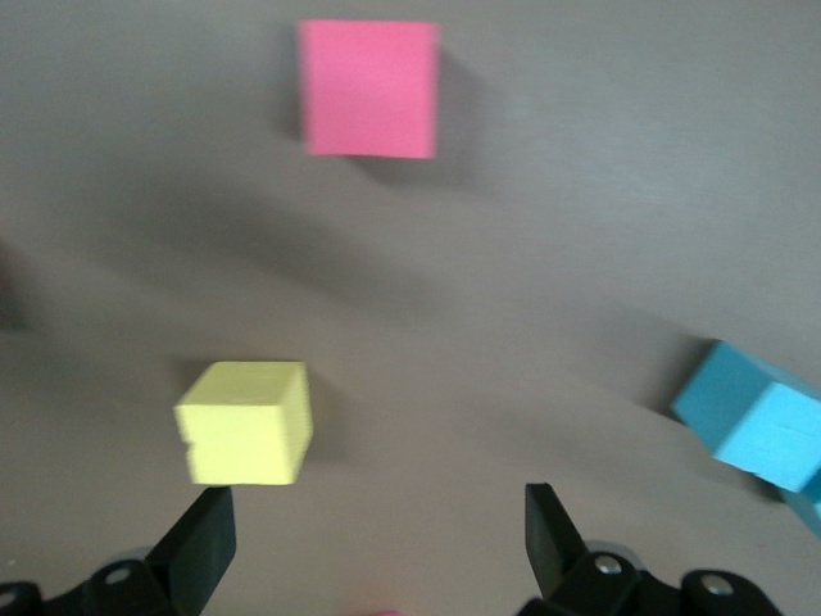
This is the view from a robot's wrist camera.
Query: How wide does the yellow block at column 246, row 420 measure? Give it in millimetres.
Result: About 90 mm, judging by the image.
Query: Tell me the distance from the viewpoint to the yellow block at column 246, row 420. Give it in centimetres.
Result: Its depth is about 29.5 cm.
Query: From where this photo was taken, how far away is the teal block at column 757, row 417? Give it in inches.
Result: The depth is 11.5 in.
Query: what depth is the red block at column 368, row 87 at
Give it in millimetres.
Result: 232 mm from the camera.
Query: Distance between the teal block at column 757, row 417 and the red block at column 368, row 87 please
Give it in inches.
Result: My estimate is 11.4 in.
